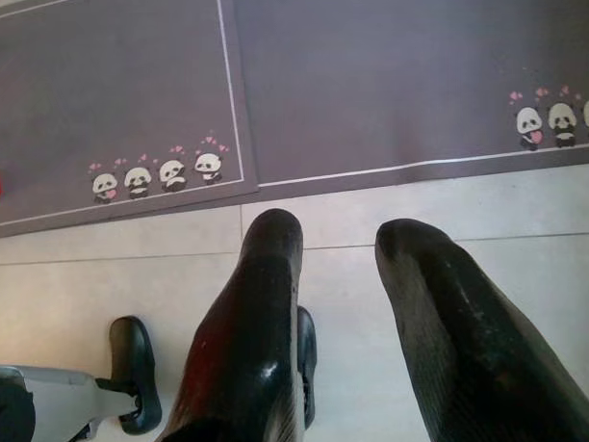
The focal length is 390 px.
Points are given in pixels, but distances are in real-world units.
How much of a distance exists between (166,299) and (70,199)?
256 mm

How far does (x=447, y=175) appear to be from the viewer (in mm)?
618

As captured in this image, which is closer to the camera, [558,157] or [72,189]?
[558,157]

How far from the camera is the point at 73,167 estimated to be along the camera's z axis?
2.306 ft

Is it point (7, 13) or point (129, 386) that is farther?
point (7, 13)

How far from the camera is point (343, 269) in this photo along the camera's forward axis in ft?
2.070

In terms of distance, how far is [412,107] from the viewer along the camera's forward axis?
2.064 feet

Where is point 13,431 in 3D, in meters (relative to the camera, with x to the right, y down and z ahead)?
(-0.255, 0.191, 0.354)

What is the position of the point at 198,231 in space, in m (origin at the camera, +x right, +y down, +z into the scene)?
(-0.164, 0.018, 0.666)

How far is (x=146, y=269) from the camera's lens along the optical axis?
0.675 metres

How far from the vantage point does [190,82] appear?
0.680m

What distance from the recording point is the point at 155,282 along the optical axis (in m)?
0.671

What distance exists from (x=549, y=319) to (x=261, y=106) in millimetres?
564

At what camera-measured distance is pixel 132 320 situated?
2.155 feet

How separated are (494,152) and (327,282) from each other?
1.094ft

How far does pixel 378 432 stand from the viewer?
0.606m

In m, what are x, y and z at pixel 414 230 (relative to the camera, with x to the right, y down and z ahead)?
(0.028, 0.002, 0.091)

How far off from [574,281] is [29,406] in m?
0.716

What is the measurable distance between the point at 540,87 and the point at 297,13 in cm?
41.0

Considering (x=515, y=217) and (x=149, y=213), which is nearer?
(x=515, y=217)

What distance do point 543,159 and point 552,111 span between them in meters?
0.077
